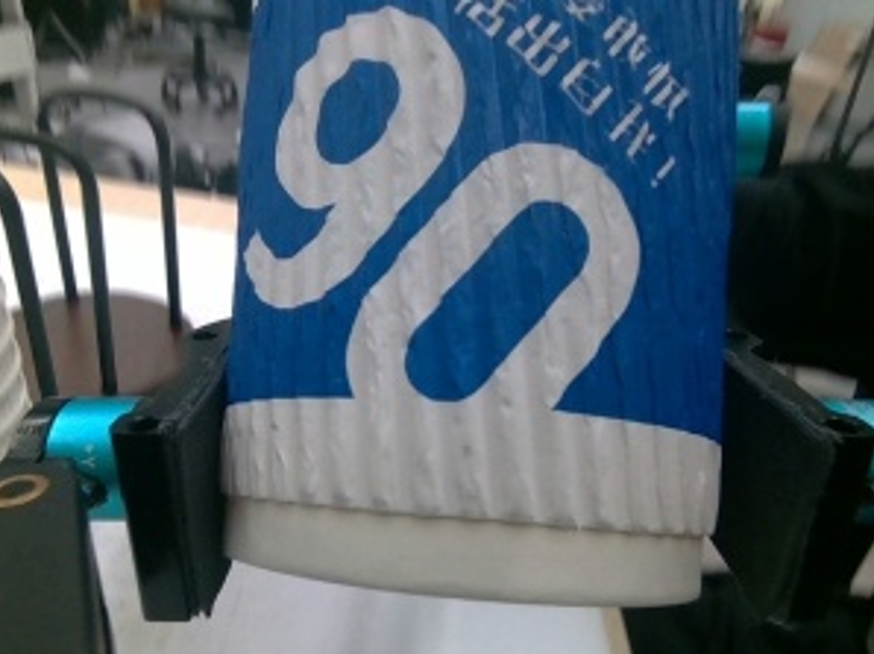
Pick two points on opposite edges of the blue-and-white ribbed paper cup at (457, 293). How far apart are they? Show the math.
Actual size ≈ 6.0 cm
Endpoints: (239, 284), (722, 306)
Apparent size = √((722 − 239)² + (306 − 284)²) = 484 px
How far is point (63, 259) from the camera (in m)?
0.354
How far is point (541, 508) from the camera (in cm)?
6.9
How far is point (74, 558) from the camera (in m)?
0.058
